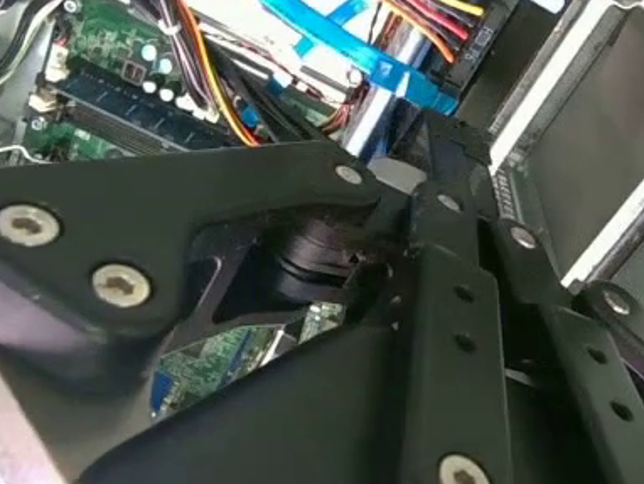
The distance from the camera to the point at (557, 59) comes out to 180 millimeters.
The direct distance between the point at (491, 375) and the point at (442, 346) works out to 7 millimeters.
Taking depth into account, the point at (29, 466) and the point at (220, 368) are 396 millimeters apart.
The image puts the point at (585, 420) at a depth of 78 millimeters.
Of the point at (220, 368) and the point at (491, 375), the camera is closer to the point at (491, 375).
